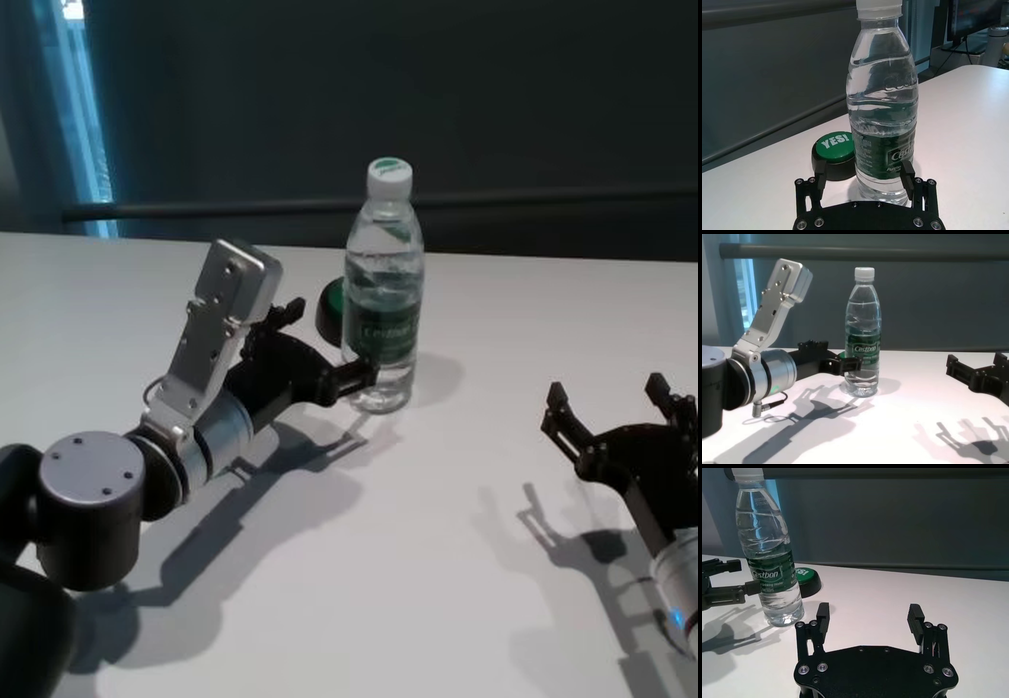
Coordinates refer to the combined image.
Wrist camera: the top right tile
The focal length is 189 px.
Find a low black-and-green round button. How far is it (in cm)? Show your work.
Pixel: (834, 152)
Edge pixels: (831, 133), (835, 181)
Apparent size = √((835 − 831)² + (181 − 133)²) = 48 px
True size ≈ 7.5 cm
Distance from the camera = focal length × true size ÷ apparent size = 189 × 7.5 ÷ 48 = 29.5 cm
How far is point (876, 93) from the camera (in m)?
0.140
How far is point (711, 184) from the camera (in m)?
0.292
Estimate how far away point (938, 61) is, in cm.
106.6
